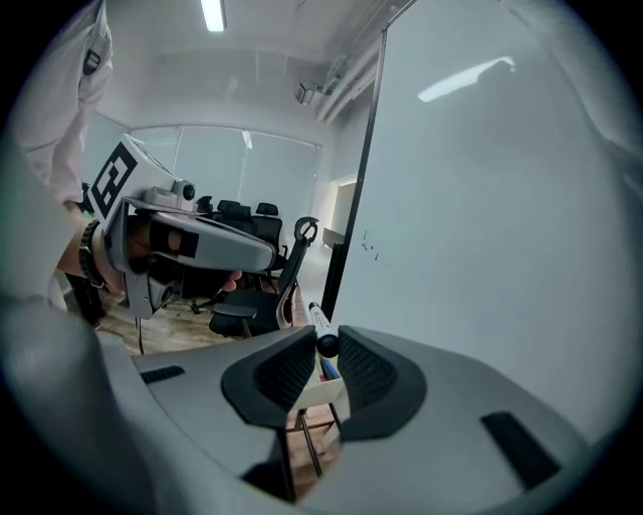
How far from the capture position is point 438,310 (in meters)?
0.102

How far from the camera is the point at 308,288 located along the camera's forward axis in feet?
2.986

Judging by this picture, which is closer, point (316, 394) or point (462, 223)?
point (462, 223)

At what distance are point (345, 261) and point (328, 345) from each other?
0.574ft

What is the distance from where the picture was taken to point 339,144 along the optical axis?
2.229m

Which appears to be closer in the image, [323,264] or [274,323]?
[274,323]

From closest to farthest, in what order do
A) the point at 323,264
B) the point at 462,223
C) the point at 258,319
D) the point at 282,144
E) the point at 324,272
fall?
the point at 462,223, the point at 258,319, the point at 324,272, the point at 323,264, the point at 282,144

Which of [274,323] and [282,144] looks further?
[282,144]

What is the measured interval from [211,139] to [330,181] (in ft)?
6.803

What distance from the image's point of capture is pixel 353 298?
0.748 feet

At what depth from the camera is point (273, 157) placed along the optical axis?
2087mm

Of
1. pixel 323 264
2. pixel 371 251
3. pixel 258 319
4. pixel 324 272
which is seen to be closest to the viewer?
pixel 371 251

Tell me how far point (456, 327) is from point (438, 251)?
0.061 metres

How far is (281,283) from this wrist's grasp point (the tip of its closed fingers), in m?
0.882

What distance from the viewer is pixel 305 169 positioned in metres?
2.293

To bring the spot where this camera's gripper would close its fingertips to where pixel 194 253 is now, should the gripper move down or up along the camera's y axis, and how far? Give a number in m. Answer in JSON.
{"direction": "up", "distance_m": 0.053}

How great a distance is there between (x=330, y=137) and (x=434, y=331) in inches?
116.19

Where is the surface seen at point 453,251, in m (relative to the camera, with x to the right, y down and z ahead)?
(0.099, -0.002, 0.096)

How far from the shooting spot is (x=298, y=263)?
31.74 inches

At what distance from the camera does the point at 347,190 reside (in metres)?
2.191

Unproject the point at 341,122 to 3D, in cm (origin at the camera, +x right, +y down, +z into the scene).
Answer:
(29.3, -231.1, 215.7)

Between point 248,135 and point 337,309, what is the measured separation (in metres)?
2.782

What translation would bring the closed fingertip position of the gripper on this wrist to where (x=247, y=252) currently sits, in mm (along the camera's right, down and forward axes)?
(-55, -54, 9)

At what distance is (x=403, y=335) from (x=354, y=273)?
12.0 centimetres

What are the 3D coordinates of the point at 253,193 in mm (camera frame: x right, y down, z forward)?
(-1110, -953, 2169)

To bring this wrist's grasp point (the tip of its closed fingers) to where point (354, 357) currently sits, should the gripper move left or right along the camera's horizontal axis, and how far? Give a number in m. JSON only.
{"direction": "right", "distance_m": 0.026}

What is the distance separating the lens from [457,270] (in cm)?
9.2
